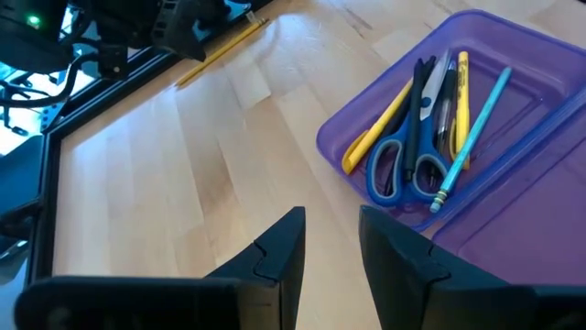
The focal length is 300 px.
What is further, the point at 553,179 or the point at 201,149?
the point at 201,149

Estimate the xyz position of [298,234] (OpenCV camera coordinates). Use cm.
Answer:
(0.1, 1.8, 8.3)

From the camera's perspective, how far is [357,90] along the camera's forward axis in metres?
0.36

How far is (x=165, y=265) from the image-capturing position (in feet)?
1.15

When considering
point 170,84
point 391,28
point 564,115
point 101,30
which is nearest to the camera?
point 564,115

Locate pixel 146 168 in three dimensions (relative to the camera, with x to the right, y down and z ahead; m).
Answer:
(-0.222, 0.000, 0.437)

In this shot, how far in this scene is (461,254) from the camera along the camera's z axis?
24.6 cm

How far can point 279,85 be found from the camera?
412 mm

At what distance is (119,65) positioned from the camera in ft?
1.02

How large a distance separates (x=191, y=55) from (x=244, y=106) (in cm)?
11.1

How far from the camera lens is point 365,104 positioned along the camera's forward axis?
1.048 feet

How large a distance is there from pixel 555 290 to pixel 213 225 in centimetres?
34.7

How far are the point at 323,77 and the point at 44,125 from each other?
537 mm

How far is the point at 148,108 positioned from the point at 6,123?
3043 mm

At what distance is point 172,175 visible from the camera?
0.41 m

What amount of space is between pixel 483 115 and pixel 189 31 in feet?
0.99

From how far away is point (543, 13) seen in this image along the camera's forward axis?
0.32 metres

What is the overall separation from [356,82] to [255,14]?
10.06 inches

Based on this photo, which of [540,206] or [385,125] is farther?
[385,125]

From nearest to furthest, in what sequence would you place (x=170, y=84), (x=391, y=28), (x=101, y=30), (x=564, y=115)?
(x=564, y=115)
(x=101, y=30)
(x=391, y=28)
(x=170, y=84)

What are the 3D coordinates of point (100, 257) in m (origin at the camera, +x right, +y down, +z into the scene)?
(-0.261, 0.119, 0.393)

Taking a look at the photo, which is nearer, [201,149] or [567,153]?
[567,153]

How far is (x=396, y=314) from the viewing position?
0.07 metres
